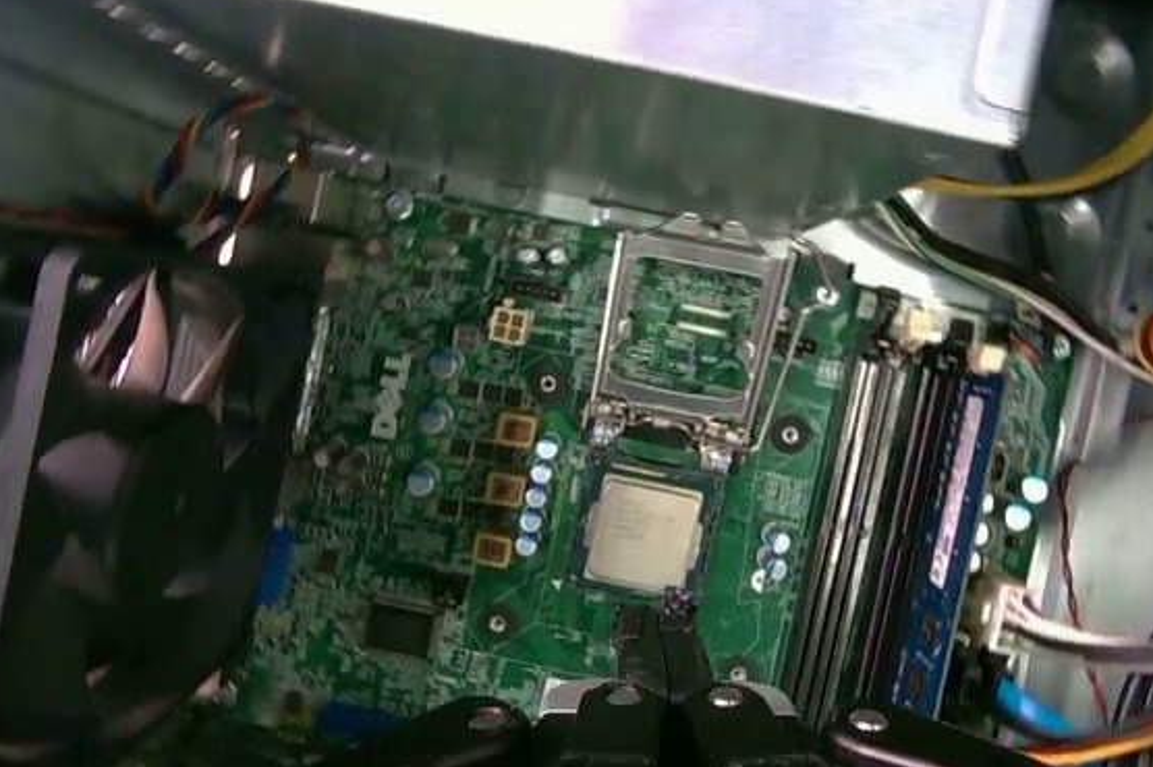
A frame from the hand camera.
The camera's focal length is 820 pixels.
The physical width of the cpu located at (641, 531) comes out to 33 mm.
The estimated distance from the green motherboard located at (434, 496) to the cpu located at (641, 531) is 64 mm.
From where the picture was taken, the cpu located at (641, 531) is about 245 mm away.
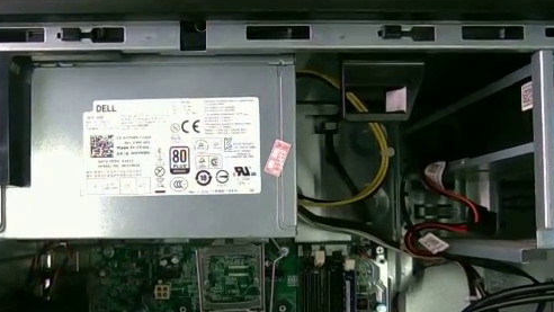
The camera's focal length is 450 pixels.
The physical width of the grey power box located at (144, 145) comes out to 79 mm.
From where the picture was taken, the grey power box located at (144, 145) is about 196 mm away.
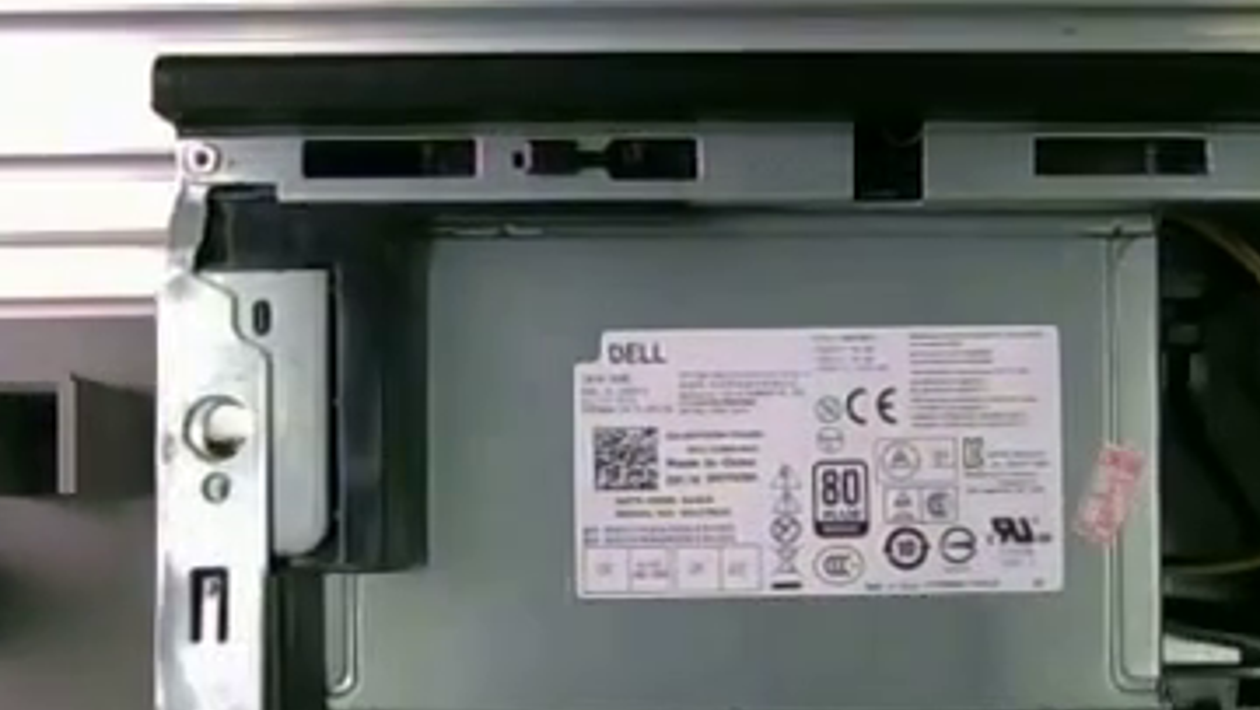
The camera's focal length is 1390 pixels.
The physical width of the white label located at (743, 512) comes out to 42 mm.
From where the picture was taken, the white label located at (743, 512) is about 221 mm away.
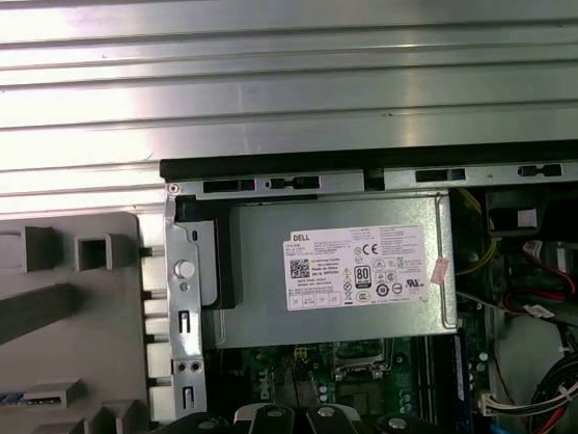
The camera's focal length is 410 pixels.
The physical width of the power supply box located at (336, 275) comes out to 78 mm.
From where the picture was taken, the power supply box located at (336, 275) is about 223 mm away.
